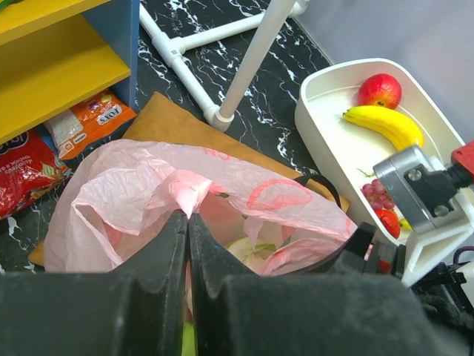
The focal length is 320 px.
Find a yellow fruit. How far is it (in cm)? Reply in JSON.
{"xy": [379, 119], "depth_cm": 61.0}
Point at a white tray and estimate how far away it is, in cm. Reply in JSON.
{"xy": [346, 147], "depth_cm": 63.5}
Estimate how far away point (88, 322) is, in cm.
3.0
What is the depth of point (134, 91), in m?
0.498
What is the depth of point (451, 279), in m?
0.402
